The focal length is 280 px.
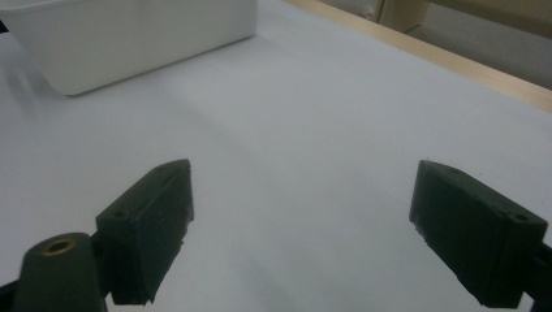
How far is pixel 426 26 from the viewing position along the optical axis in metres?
2.05

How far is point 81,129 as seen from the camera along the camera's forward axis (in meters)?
0.27

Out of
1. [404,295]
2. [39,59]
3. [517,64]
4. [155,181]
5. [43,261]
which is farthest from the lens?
[517,64]

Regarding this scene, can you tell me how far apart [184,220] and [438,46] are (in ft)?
7.29

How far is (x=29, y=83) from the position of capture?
31.8cm

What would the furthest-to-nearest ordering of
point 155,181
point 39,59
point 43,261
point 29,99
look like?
point 29,99 > point 39,59 > point 155,181 > point 43,261

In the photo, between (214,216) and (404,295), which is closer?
(404,295)

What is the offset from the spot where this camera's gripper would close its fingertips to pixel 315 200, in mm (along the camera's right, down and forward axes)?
(23, 28, 109)

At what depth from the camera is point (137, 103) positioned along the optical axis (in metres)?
0.30

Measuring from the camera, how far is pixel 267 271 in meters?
0.18

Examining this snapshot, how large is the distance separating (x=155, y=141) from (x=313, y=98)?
168 millimetres

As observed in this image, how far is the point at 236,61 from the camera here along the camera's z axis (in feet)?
1.18

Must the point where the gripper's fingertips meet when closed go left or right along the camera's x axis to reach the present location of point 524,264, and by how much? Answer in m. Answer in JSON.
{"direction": "right", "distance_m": 0.049}

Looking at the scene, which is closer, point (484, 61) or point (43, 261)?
point (43, 261)

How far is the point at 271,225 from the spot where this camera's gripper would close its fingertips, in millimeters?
105

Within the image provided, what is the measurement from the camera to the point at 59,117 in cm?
28.2

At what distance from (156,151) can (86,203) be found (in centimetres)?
6.8

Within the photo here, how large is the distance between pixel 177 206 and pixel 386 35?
1.603 feet

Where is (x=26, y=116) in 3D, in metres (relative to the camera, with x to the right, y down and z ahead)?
(-0.249, -0.040, 0.282)

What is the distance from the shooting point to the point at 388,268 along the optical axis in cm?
18.6

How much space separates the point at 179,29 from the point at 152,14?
3.3cm

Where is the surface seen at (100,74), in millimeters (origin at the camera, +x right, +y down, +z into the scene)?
(-187, -88, 302)

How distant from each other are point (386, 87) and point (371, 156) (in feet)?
0.38

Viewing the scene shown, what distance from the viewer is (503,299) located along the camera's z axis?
6.9 cm

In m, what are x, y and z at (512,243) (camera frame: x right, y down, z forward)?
(0.054, 0.020, 0.064)

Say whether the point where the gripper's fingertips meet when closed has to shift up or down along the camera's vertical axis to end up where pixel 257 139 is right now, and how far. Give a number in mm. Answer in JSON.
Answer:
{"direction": "up", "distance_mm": 22}
